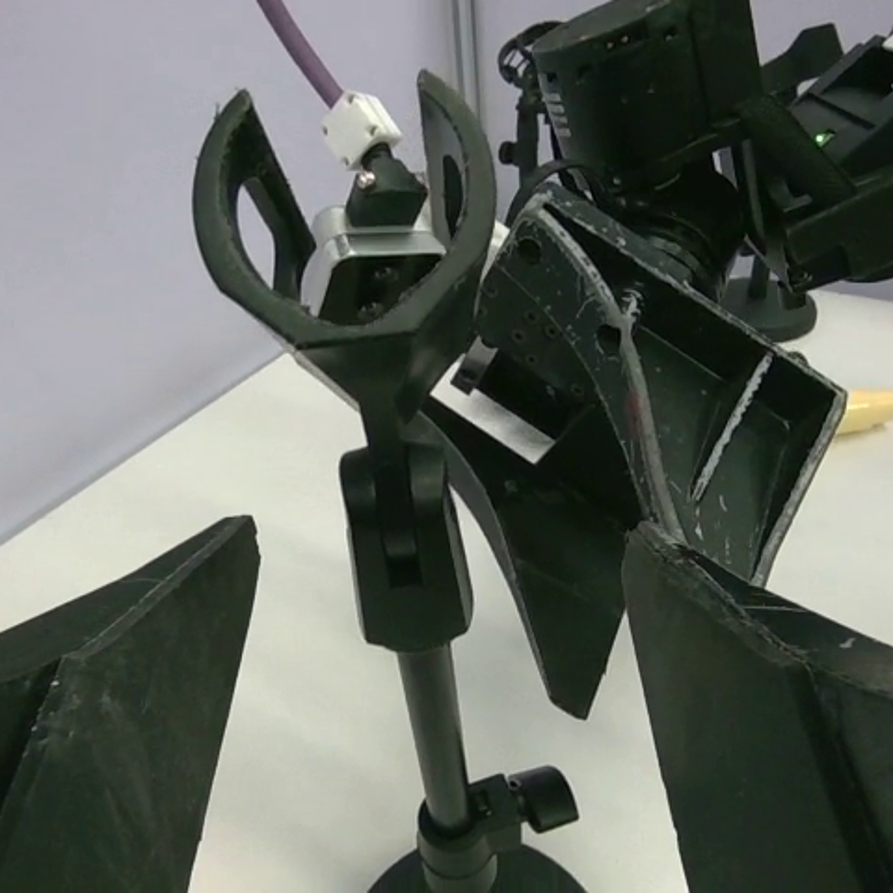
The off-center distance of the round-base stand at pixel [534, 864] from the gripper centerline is 0.05 metres to the right.
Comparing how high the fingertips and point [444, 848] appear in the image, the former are higher.
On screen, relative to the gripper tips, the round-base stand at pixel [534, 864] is lower.
